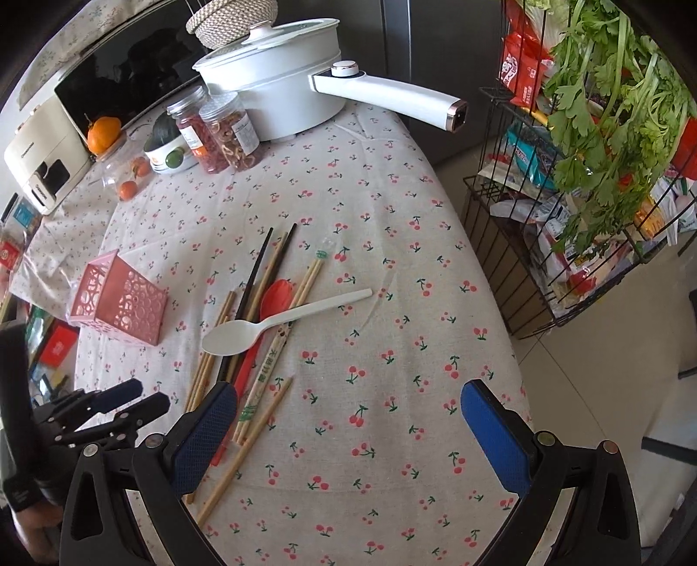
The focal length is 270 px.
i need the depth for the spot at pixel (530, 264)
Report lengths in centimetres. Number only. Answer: 34.0
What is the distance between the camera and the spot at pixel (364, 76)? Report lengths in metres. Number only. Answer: 0.243
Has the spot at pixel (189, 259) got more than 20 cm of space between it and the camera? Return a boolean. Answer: True
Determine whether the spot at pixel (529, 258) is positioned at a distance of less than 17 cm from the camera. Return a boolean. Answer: False
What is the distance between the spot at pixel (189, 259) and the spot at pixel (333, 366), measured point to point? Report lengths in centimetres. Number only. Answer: 23.2
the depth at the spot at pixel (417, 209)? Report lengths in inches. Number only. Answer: 10.9
